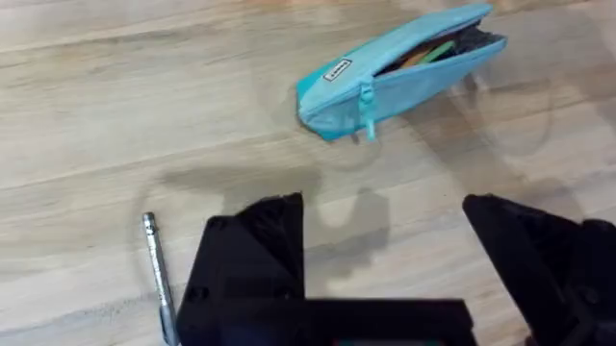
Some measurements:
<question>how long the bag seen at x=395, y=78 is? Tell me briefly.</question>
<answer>Probably 0.223 meters.</answer>
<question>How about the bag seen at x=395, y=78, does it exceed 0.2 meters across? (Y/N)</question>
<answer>N.</answer>
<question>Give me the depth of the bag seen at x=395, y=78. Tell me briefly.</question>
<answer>0.333 meters from the camera.</answer>
